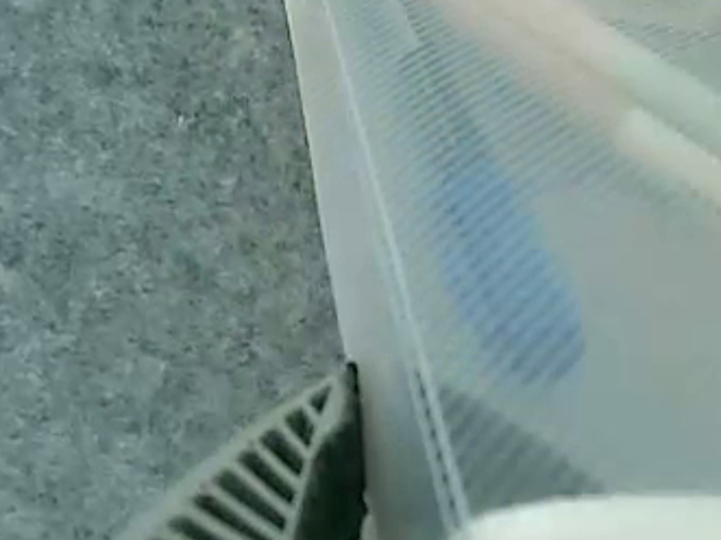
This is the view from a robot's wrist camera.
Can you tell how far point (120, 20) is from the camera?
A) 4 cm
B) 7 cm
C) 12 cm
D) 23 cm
D
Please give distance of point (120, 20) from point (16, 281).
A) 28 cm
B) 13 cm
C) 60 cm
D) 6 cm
D
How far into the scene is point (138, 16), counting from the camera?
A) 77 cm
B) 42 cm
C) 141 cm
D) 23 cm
D
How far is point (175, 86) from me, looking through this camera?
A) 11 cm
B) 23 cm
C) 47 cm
B
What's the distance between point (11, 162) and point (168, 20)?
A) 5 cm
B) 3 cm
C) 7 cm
A
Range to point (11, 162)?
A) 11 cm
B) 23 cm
B
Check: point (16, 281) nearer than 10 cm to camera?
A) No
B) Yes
A
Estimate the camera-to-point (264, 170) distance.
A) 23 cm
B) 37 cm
A
